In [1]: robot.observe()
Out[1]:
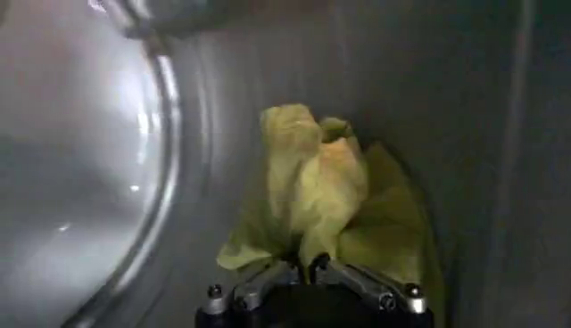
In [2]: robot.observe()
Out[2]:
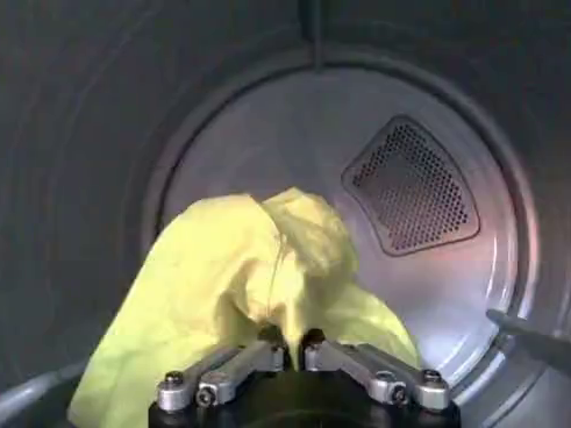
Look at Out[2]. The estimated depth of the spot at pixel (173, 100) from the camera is 618 mm.
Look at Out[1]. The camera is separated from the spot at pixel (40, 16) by 375 mm.
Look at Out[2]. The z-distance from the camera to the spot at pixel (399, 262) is 680 mm.
